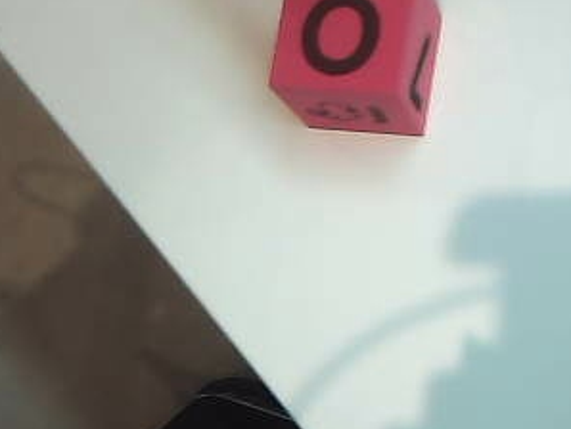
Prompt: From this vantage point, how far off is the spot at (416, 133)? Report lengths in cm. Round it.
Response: 35

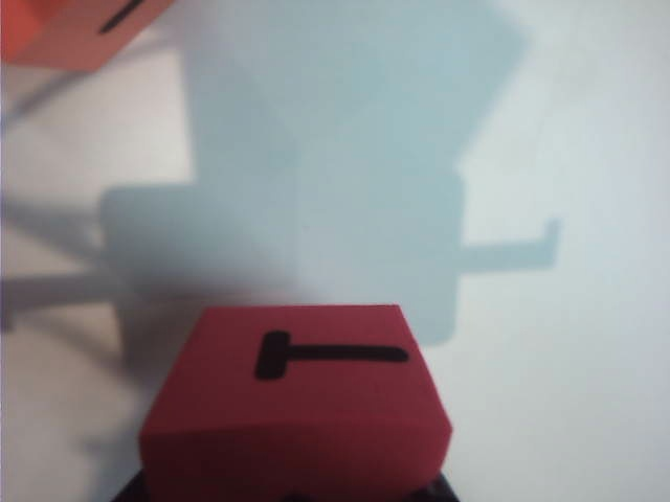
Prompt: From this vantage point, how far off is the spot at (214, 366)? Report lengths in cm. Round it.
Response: 10

